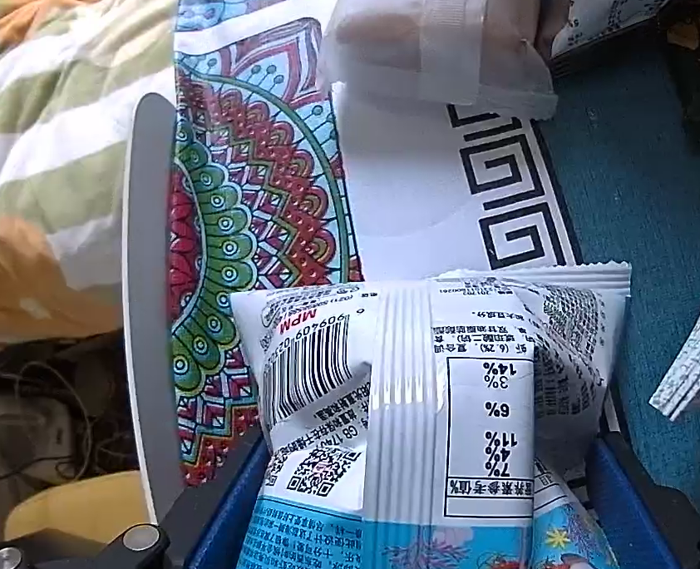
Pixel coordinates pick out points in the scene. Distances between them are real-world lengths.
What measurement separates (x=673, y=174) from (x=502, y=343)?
0.110 m

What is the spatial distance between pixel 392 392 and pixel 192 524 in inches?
1.61

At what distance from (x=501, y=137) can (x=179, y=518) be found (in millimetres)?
144

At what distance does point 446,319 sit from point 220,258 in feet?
0.342

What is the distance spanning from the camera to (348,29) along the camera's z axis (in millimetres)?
152

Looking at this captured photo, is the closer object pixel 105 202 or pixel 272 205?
pixel 272 205

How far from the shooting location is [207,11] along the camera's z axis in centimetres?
20.9

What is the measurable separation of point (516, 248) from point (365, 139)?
64mm

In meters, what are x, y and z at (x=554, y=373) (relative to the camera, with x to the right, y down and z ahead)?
(0.037, 0.016, 0.086)

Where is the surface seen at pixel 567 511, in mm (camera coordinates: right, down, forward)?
(37, 40, 77)

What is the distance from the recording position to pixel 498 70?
0.469 ft

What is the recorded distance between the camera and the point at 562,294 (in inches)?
3.90

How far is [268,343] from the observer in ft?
0.346

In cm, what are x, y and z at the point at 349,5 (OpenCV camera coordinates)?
(-0.3, -9.2, 15.2)

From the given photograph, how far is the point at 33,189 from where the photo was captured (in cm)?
50.7

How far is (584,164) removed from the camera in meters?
0.150

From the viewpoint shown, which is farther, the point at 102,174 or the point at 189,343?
the point at 102,174

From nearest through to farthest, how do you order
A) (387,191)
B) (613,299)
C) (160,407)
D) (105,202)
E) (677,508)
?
(677,508), (613,299), (160,407), (387,191), (105,202)

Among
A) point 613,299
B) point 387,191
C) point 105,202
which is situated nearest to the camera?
point 613,299

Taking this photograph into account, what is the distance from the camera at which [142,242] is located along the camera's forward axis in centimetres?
14.6

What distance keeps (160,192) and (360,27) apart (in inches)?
3.28

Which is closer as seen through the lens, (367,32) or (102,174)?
(367,32)

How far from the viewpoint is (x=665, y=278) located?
0.134 meters
